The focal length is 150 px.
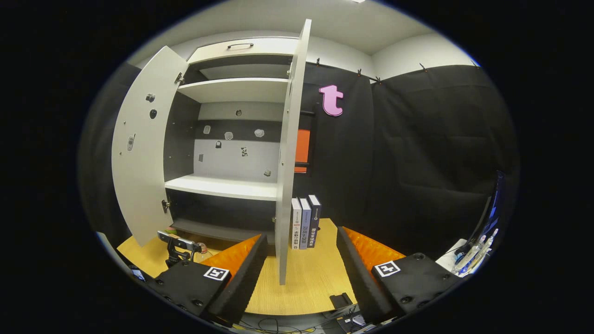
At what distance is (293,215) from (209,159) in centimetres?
57.0

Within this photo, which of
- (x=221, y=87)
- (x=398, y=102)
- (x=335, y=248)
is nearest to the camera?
(x=221, y=87)

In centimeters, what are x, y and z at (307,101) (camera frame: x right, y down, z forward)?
(7.1, -53.6, 91.7)

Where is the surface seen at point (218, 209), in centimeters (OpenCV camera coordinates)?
(-43.9, 24.6, 71.7)

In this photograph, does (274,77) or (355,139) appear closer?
(274,77)

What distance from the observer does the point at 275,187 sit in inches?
26.21

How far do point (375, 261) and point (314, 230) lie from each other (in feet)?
2.098

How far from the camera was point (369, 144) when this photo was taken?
40.68 inches

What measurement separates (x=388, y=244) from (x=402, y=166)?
25.99 inches

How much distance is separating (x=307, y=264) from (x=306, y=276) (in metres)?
0.084

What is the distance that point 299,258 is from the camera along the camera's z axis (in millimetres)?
579

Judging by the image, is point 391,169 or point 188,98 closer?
point 188,98

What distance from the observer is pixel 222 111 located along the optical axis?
68.9 centimetres

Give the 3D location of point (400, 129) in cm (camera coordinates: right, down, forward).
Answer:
(73.5, -33.2, 83.6)

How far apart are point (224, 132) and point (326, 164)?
2.244 feet

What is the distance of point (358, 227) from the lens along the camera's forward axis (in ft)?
3.645

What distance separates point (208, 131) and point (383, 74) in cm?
202.9

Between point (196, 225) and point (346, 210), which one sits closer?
point (196, 225)

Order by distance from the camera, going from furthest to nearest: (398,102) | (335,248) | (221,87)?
1. (398,102)
2. (335,248)
3. (221,87)

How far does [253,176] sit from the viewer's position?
0.800 meters

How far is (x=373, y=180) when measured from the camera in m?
1.043

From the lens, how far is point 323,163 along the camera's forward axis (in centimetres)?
98.4

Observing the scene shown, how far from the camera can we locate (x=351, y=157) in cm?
102.0
